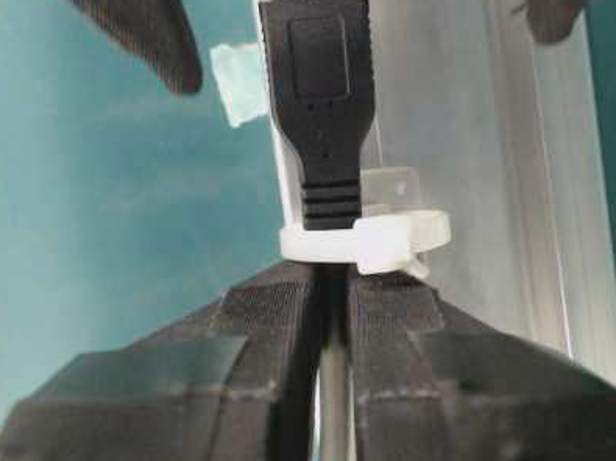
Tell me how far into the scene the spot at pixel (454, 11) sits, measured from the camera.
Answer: 181 mm
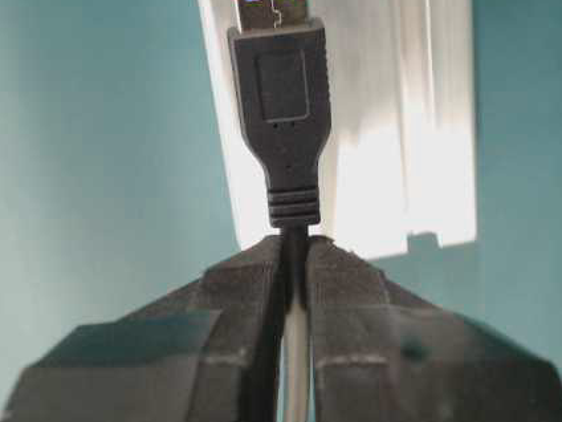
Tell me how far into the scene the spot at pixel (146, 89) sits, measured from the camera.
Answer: 214 mm
